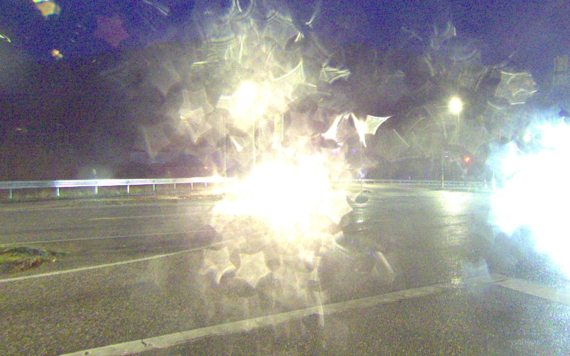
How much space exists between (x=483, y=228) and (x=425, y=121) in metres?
26.3

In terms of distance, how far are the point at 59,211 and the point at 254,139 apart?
9334 millimetres

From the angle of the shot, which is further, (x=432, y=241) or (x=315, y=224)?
(x=315, y=224)

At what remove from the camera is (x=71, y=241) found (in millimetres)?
7850

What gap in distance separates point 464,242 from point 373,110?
17.5 m

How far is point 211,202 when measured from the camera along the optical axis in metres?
14.9

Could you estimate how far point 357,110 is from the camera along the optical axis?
82.1 ft

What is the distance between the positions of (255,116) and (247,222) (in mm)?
10243

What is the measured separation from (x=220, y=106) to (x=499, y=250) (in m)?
14.3

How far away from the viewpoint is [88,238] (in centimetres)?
809

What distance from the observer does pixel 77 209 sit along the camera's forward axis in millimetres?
12390

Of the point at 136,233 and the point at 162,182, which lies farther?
the point at 162,182

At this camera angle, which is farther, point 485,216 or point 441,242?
point 485,216

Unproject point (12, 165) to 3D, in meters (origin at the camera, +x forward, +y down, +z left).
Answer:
(24.65, -0.67, 14.87)

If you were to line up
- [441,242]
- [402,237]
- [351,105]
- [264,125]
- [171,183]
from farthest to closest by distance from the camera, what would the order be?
[171,183]
[351,105]
[264,125]
[402,237]
[441,242]

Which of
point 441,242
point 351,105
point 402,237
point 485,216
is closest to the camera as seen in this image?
point 441,242

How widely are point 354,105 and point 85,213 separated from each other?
16.9 metres

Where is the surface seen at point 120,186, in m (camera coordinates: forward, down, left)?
(24.45, 0.40, 8.95)

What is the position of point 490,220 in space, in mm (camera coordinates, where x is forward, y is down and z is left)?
(10722, 1019, -5048)

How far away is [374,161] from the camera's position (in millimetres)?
25169

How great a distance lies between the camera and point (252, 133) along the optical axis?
19716 millimetres

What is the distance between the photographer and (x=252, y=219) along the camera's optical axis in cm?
1068

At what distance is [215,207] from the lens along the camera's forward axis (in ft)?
43.7
